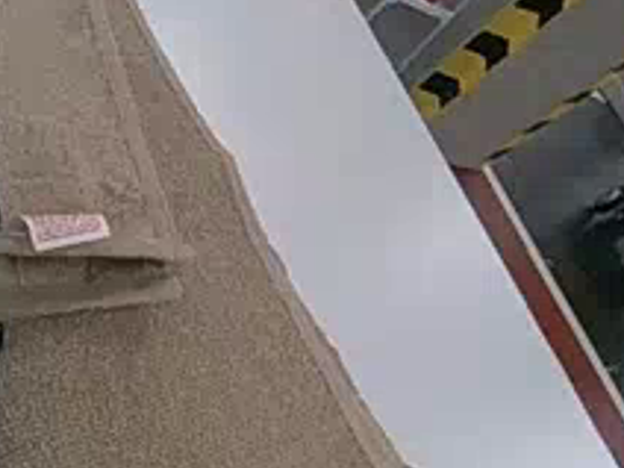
1. depth of the spot at pixel 543,263
Roughly is fine.
Roughly 3.08 m
2. Which is nearer to us in this shot, the spot at pixel 33,301 or the spot at pixel 172,284?
The spot at pixel 33,301
3. is the spot at pixel 572,319 more distant from the lens than the spot at pixel 231,398
Answer yes or no.
Yes
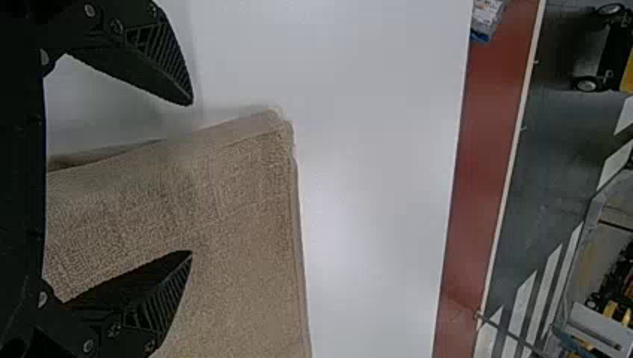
4. depth of the spot at pixel 581,325
Roughly is fine.
Roughly 5.87 m
5. Which is nearer to us in this shot, the spot at pixel 585,114 or the spot at pixel 582,66?
The spot at pixel 582,66
6. is the spot at pixel 565,64 more distant from the lens than the spot at pixel 481,132
Answer yes or no.
Yes
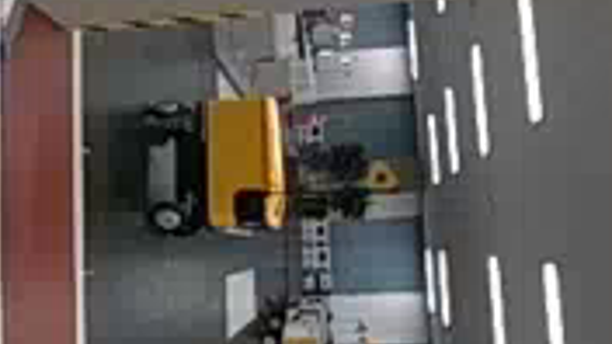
7. depth of the spot at pixel 199,1
Roughly is fine.
Roughly 2.76 m
8. Which is nearer to us in this shot, the spot at pixel 88,210 or the yellow wheeled vehicle seen at 248,161?
The spot at pixel 88,210
9. is the spot at pixel 50,290 more distant from the lens than the spot at pixel 356,39
Answer yes or no.
No
